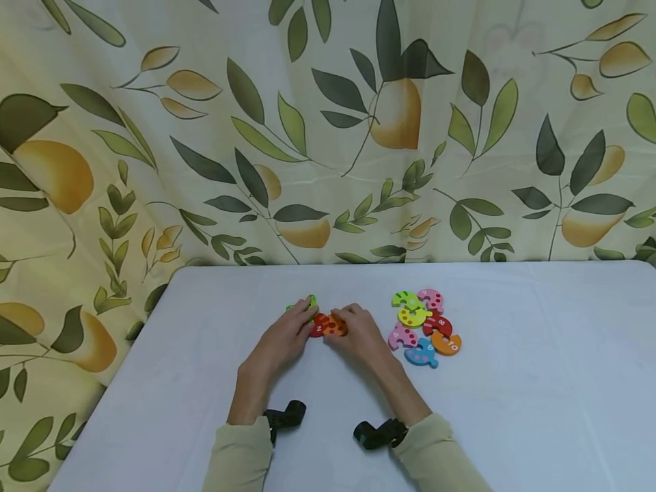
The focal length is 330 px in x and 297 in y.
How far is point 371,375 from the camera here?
46.6 cm

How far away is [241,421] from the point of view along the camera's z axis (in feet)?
1.405

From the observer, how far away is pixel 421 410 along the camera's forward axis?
16.46 inches

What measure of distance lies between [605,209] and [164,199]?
80.6cm

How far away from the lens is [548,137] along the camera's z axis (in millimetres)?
450

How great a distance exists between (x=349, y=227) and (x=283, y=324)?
0.232 meters

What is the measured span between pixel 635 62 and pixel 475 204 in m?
0.280

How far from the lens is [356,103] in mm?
449

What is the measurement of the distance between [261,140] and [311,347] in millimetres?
387

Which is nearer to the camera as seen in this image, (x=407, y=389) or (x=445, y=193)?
(x=407, y=389)

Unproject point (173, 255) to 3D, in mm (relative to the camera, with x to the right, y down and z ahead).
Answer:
(-328, 22, 725)

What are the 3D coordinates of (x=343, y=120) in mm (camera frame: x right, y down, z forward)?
(23, -198, 466)

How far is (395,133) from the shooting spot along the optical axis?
1.638 feet

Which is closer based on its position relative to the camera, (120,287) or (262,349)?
(262,349)

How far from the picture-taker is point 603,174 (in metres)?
0.499

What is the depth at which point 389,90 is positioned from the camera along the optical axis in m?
0.448

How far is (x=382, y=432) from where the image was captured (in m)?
0.429

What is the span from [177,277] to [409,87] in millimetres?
612

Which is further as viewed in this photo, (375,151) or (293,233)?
(293,233)

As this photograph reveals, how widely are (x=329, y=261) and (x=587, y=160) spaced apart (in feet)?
1.634

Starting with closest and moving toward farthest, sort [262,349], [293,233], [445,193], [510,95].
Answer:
1. [510,95]
2. [262,349]
3. [445,193]
4. [293,233]

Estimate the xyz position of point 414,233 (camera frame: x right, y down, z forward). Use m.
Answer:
(0.168, -0.027, 0.616)

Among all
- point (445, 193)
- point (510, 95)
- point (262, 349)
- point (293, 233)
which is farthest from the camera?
point (293, 233)
